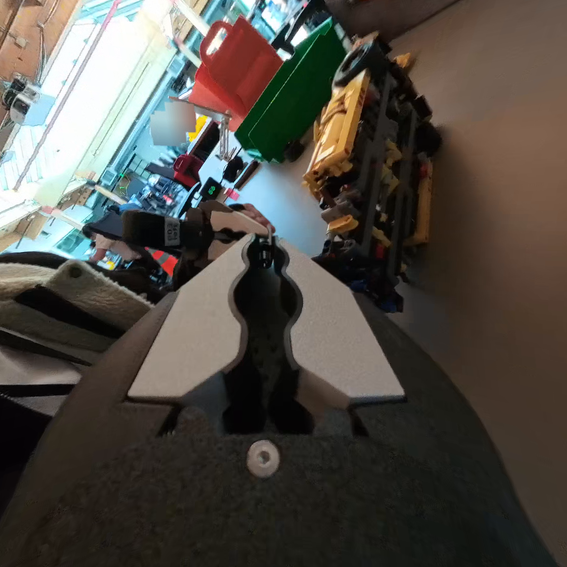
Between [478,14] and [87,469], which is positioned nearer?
[87,469]

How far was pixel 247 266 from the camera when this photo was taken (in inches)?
4.28

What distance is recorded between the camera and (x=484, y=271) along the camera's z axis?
0.204 meters

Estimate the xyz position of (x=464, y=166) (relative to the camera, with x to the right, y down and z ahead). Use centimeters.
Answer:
(16.6, -10.9, 25.8)

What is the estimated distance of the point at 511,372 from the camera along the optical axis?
6.65 inches

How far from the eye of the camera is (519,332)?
175mm

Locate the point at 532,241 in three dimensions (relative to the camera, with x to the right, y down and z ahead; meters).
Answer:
(0.164, -0.029, 0.191)

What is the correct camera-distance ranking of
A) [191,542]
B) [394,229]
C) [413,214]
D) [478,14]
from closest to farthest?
1. [191,542]
2. [394,229]
3. [413,214]
4. [478,14]

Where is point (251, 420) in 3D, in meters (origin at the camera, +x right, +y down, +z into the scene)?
(-0.033, 0.133, 0.277)

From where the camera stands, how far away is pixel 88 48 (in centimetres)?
407.1

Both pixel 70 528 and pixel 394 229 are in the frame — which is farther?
pixel 394 229

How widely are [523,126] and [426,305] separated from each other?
0.173 metres

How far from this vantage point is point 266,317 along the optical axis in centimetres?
34.4

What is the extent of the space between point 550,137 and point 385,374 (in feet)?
0.862

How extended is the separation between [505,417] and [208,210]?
33.2cm

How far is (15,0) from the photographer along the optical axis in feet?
10.244

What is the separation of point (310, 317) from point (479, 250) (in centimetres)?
19.1

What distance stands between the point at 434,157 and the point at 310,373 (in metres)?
0.310

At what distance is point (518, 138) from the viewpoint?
9.18 inches

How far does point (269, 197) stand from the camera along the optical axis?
0.596 metres

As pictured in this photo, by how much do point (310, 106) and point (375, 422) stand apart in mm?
690

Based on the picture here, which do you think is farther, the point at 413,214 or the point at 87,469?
the point at 413,214

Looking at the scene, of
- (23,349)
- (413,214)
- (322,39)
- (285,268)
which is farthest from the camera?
(322,39)
